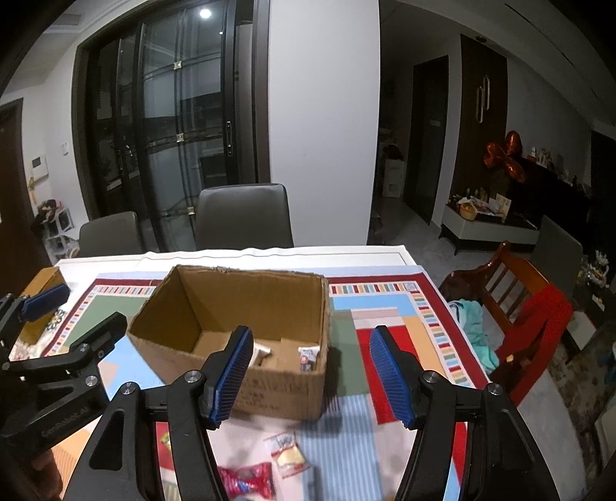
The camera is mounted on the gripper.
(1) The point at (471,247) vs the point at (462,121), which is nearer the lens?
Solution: The point at (462,121)
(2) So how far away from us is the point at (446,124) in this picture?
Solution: 1.92 metres
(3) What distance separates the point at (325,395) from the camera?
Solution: 0.31 metres
